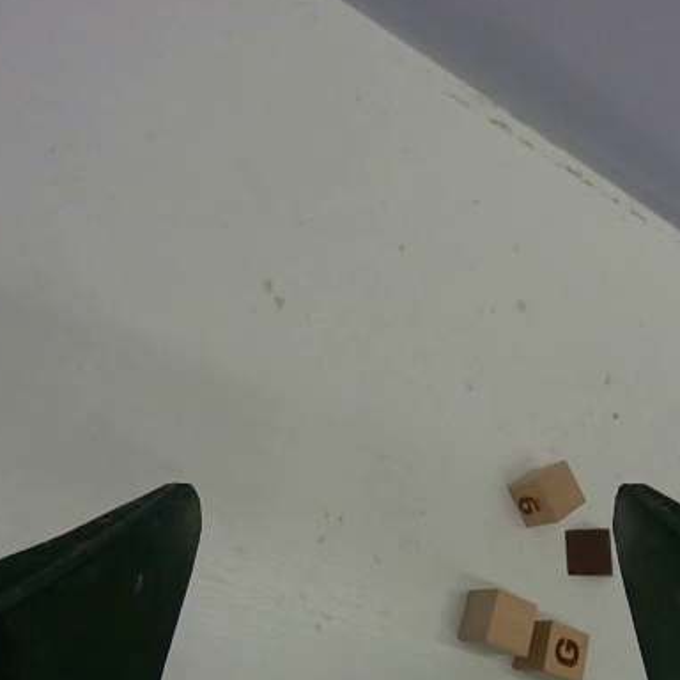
Splitting the photo down the middle, which half would be wrong to throw away if the small dark block at (587, 551) is needed, right or left?
A. left
B. right
B
Assuming x increases rightward, does the plain tan block at (496, 618) have a larger x-coordinate than the image's centre pixel?
A. yes
B. no
A
Which way does the small dark block at (587, 551) travel if it's shoved inward, toward the photo's middle, right or left?
A. right
B. left
B
